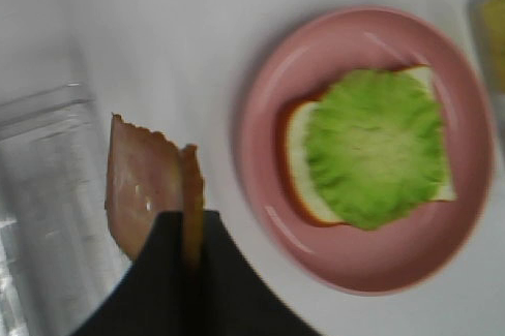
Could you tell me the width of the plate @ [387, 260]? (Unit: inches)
7.9
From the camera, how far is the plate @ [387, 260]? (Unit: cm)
38.7
